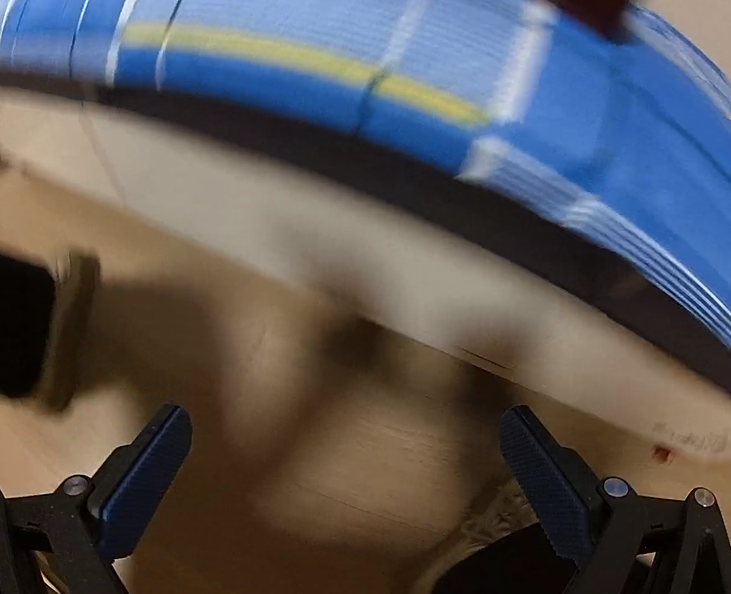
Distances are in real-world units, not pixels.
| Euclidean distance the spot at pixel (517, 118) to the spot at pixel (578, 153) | 0.025 m |
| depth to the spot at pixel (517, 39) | 0.103 m |
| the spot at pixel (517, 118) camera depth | 0.109 m |
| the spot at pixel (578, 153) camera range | 0.109 m |
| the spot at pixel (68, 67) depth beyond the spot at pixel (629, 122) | 0.025 m |
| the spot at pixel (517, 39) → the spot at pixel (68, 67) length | 0.229 m |
